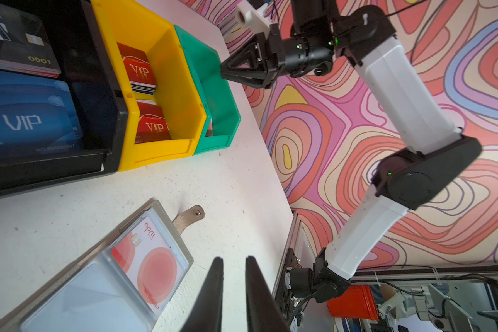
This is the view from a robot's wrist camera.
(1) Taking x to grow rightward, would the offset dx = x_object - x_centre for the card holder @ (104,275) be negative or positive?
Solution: negative
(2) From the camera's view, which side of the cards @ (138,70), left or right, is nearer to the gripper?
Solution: right
